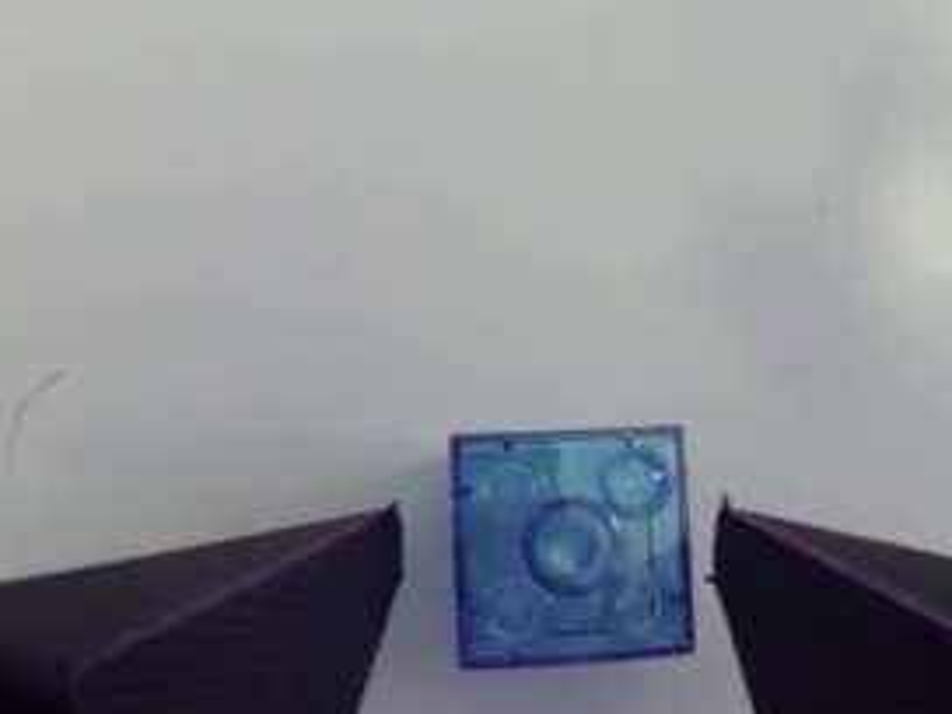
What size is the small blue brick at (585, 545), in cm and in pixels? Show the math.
Real span ≈ 3.4 cm
Edge pixels: (457, 552), (688, 540)
Apparent span = √((688 - 457)² + (552 - 540)²) = 231 px
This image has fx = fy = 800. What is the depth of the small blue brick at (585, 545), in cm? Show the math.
Distance from the camera = focal length × real span / apparent span = 800 × 3.4 / 231 = 11.8 cm
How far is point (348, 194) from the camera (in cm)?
14.9
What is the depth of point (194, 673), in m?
0.064
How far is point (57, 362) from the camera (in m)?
0.136
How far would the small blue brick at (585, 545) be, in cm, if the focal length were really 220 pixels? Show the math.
Distance from the camera = focal length × real span / apparent span = 220 × 3.4 / 231 = 3.2 cm
